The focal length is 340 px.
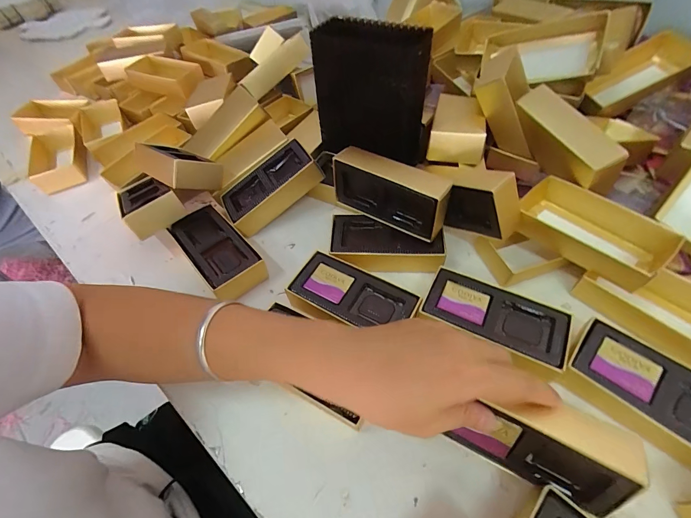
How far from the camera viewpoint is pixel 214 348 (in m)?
0.230

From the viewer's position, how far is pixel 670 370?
246mm

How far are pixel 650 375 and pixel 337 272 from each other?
253 mm

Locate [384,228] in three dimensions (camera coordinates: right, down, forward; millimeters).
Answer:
(42, -32, 359)

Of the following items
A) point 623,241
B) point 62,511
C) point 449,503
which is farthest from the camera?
point 623,241

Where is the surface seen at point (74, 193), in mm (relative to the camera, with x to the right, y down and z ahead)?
(-385, -92, 482)

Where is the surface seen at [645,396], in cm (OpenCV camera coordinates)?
(21.2, 9.8, 24.0)

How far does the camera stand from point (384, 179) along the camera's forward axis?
1.047 feet

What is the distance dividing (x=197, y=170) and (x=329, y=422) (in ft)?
0.934

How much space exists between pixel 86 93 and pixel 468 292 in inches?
29.36

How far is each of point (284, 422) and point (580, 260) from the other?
0.292 m

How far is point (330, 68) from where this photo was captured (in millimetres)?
362

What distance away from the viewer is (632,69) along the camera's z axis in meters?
0.421

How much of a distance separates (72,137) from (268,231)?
391mm

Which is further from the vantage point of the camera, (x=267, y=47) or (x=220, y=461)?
(x=267, y=47)

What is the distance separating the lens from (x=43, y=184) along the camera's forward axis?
46.6 centimetres

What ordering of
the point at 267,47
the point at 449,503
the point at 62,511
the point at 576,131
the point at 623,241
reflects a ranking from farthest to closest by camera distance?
the point at 267,47 → the point at 576,131 → the point at 623,241 → the point at 449,503 → the point at 62,511

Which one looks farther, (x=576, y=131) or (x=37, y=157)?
(x=37, y=157)

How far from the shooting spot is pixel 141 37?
65.8 centimetres

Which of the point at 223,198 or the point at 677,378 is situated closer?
the point at 677,378

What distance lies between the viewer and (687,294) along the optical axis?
0.288m

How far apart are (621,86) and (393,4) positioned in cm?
35.2

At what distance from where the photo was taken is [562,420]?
20.8 cm
